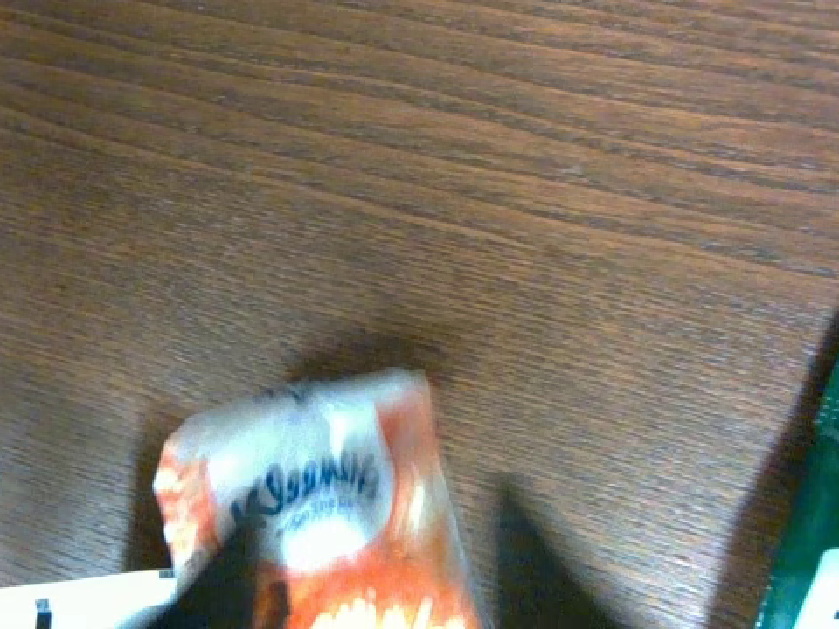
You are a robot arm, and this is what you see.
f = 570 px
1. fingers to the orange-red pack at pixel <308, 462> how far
approx 13 millimeters
